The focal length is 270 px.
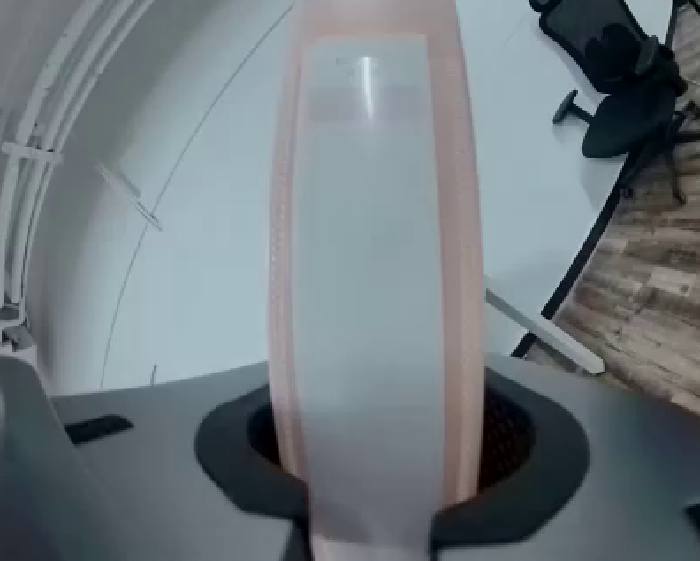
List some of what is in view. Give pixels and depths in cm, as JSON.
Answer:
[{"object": "folder", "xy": [366, 262], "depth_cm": 6.8}]

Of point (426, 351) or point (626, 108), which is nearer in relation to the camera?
point (426, 351)

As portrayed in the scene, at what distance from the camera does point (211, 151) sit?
126.0cm

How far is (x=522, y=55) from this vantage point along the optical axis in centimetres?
89.1

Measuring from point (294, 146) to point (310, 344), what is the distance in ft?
0.175

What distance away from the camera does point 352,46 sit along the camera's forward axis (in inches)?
2.47

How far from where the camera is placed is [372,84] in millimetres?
63

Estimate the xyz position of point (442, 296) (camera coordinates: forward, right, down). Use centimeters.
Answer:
(6.6, 2.3, 0.5)

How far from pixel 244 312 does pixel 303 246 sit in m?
1.525

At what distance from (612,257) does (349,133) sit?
5.398 feet

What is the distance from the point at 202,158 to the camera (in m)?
1.277

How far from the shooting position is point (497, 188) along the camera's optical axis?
1.125m

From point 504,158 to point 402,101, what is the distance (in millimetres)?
1362

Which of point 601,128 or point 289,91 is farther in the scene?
point 601,128

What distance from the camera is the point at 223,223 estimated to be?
1356 millimetres

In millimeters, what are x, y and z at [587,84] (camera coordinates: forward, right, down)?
(865, 1325, -1035)

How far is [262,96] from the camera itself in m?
1.145

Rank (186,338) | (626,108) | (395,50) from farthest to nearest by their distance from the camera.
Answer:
1. (186,338)
2. (626,108)
3. (395,50)
